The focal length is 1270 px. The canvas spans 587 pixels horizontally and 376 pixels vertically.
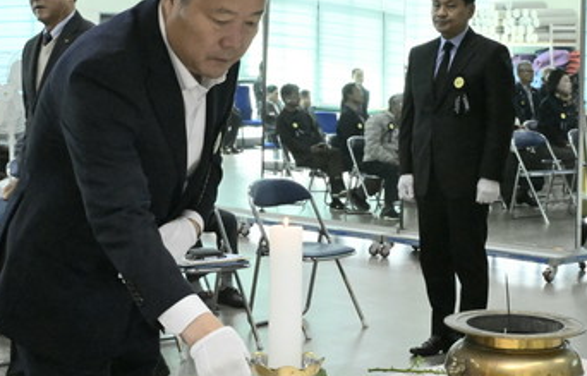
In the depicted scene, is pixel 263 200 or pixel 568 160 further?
pixel 568 160

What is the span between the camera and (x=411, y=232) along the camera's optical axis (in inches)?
354

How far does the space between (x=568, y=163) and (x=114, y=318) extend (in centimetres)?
660

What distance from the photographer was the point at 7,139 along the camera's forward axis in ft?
32.1

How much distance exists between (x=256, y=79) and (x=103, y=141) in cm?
841

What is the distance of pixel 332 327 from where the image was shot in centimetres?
630

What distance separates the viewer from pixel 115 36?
191cm

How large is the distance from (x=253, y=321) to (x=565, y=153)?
10.6 ft

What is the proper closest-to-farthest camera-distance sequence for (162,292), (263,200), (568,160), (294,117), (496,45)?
(162,292) → (496,45) → (263,200) → (568,160) → (294,117)

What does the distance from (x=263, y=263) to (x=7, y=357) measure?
277 cm

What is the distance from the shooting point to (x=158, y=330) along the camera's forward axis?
6.77 feet

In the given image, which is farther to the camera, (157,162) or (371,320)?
(371,320)

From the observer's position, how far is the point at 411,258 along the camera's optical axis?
28.9 feet

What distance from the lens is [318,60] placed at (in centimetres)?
968

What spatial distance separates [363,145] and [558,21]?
1929 millimetres

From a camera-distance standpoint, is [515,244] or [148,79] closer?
[148,79]

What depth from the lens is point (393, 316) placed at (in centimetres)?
659

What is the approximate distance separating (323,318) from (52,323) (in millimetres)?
4579

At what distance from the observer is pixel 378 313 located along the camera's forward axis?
668 cm

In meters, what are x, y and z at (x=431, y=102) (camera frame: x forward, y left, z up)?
(5.47, -0.60, 0.37)

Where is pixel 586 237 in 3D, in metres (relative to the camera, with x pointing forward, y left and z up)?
(8.82, -2.05, -0.35)

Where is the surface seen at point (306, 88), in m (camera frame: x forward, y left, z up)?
(9.84, -0.10, 0.77)

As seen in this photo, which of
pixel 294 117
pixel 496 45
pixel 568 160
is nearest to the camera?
pixel 496 45
